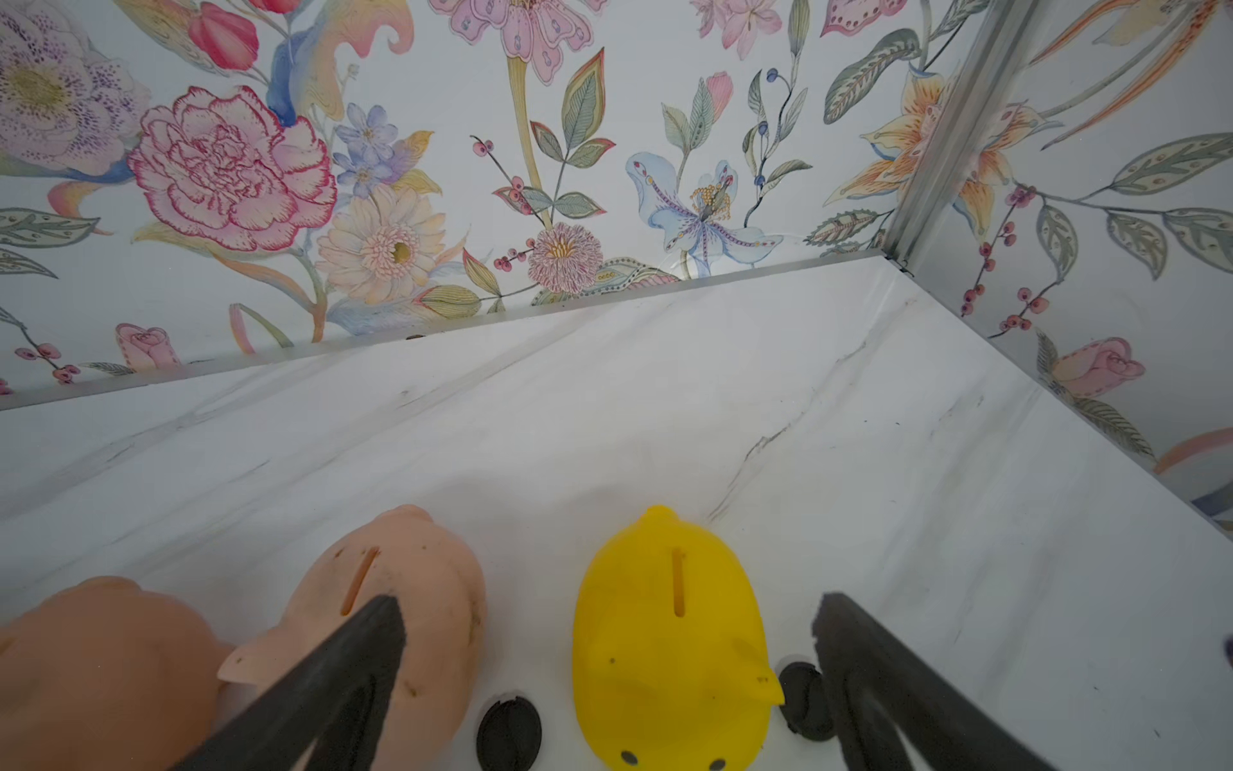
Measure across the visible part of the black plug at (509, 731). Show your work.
True span ≈ 3.7 cm
Edges: (476, 731), (542, 731)
Span in the image = 542 − 476 = 66 px
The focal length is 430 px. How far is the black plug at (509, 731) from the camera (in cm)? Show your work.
Distance from the camera = focal length × true span ÷ span in the image = 430 × 3.7 ÷ 66 = 24.1 cm
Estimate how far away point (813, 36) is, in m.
0.424
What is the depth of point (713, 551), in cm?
21.8
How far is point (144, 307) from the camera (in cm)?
42.6
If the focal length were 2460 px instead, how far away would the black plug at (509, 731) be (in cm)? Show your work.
Distance from the camera = focal length × true span ÷ span in the image = 2460 × 3.7 ÷ 66 = 137.9 cm
